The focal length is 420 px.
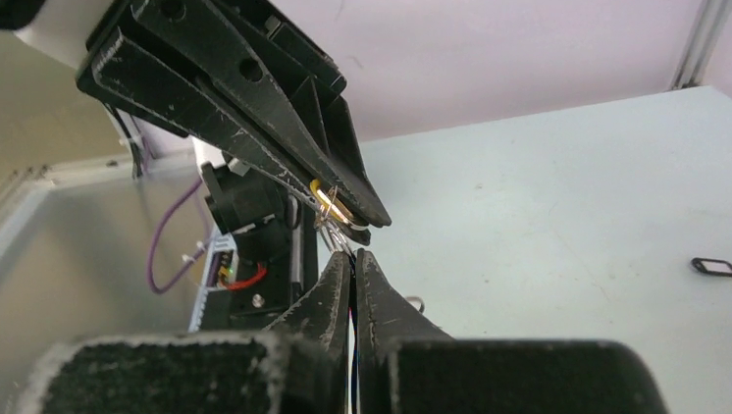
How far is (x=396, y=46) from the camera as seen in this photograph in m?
0.713

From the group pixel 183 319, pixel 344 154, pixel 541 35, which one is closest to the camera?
pixel 344 154

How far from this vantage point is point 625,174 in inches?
23.56

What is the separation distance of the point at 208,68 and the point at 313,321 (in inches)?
4.44

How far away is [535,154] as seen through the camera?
65.8 cm

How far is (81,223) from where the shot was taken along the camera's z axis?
668 mm

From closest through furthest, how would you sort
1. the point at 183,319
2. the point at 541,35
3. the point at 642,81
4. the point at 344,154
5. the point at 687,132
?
the point at 344,154
the point at 183,319
the point at 687,132
the point at 541,35
the point at 642,81

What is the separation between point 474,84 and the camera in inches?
30.41

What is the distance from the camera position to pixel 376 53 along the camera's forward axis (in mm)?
716

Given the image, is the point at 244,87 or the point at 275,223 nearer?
the point at 244,87

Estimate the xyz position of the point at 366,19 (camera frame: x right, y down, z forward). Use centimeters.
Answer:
(0.0, -30.1, 67.8)

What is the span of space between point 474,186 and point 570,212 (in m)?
0.131

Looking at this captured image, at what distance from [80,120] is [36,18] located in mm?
766

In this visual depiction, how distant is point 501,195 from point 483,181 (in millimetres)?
41

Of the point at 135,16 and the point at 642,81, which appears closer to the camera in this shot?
the point at 135,16

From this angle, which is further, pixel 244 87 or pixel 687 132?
pixel 687 132

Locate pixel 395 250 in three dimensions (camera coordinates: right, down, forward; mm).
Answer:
(38, 56, 542)

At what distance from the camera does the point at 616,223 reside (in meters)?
0.531

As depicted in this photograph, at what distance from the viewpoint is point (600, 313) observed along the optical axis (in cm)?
44.1

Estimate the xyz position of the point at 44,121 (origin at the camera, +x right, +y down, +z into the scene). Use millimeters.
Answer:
(-607, -162, 775)

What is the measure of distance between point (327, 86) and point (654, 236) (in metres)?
0.482

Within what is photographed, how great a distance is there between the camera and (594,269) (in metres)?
0.483

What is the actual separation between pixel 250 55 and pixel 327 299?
0.103 metres
